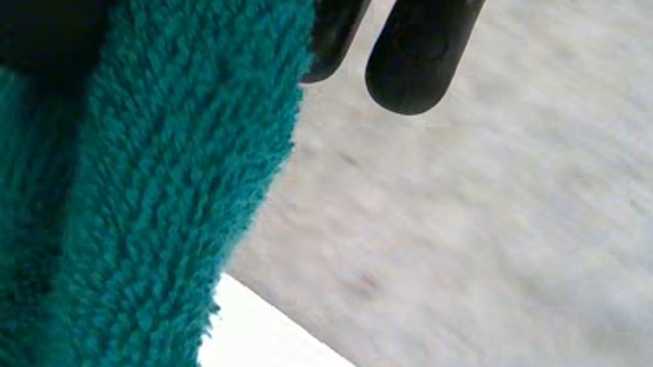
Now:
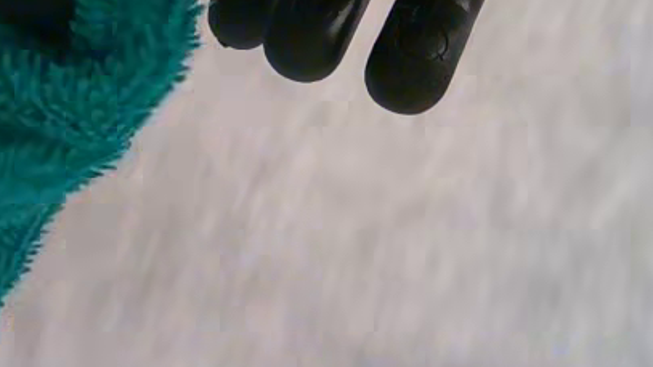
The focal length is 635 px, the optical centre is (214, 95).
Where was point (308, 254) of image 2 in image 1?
[485, 203]
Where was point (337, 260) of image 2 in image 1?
[512, 217]
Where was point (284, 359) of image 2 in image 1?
[433, 288]
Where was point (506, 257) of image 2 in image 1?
out of view
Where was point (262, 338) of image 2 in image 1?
[417, 264]
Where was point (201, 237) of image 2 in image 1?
[386, 161]
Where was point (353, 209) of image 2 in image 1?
[543, 176]
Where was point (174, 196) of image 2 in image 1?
[370, 117]
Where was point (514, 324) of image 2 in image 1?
out of view
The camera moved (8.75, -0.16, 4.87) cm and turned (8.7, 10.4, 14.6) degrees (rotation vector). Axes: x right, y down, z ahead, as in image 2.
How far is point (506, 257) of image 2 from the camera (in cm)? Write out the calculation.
In image 1: out of view, so can't triangulate
Depth ≈ 50.0 cm
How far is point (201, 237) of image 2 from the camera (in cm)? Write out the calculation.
In image 1: (386, 161)
Lens distortion: small
With the camera's turn undone = (386, 161) rotated by (-8.7, -10.4, -14.6) degrees = (293, 225)
Shift in x = 293 - 201 = 92 px
Pixels from centre = 293 - 214 = 79 px
Depth = (focal length · move right - pixels from centre · move ahead) / shift = (635 · 8.75 - 79 · 4.87) / 92 = (5556.25 - 384.73) / 92 = 5171.52 / 92 = 56.2 cm
